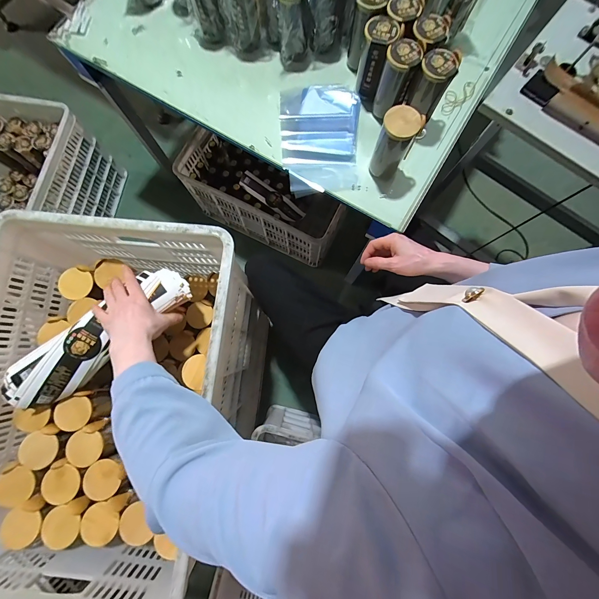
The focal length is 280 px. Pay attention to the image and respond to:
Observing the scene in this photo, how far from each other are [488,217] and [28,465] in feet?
5.587

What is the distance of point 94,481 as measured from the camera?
517 mm

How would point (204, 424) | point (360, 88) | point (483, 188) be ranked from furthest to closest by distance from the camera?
point (483, 188) > point (360, 88) > point (204, 424)

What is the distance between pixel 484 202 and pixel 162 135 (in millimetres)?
1500

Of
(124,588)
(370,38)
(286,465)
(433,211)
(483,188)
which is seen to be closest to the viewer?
(286,465)

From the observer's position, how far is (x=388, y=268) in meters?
0.524

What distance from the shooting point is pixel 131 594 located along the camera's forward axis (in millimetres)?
449

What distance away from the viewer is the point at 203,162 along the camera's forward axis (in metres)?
1.043

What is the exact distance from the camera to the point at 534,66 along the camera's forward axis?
504mm

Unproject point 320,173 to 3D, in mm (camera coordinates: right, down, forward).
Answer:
(48, -283, 635)

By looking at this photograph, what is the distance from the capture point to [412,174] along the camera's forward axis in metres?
0.635

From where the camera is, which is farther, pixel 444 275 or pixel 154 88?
pixel 154 88

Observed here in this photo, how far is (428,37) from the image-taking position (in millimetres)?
564

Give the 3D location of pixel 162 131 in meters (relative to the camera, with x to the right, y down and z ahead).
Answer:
(-0.624, -0.769, 1.288)

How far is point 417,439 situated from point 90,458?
61.0cm

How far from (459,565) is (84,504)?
648 mm

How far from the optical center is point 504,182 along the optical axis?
86.5cm

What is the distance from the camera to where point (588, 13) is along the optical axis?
0.541 metres

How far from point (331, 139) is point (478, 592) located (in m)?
0.713

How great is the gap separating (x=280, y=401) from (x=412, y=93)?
1.046 metres

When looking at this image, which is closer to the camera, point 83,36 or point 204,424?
point 204,424

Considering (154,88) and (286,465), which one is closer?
(286,465)

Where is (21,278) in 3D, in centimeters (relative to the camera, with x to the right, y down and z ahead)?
(-52.5, -3.9, 53.3)
